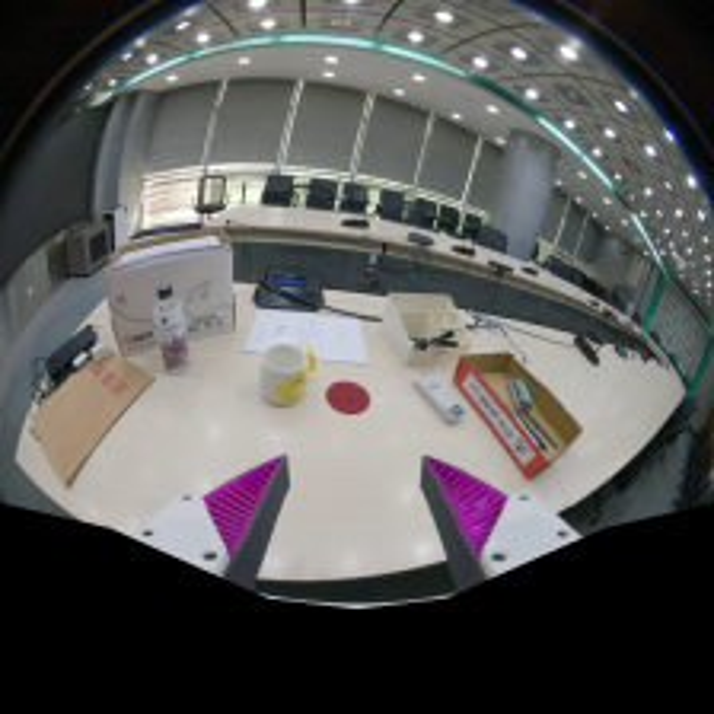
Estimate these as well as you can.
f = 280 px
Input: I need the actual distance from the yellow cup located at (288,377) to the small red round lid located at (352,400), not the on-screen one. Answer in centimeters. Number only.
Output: 15
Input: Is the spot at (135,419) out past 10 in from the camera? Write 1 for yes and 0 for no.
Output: 1
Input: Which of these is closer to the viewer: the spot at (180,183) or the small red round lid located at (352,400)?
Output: small red round lid located at (352,400)
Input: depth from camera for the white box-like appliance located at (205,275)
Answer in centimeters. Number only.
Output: 52
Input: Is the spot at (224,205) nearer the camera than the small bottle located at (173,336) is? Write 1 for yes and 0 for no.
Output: 0
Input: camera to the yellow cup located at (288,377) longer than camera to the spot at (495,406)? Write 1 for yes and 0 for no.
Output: 0
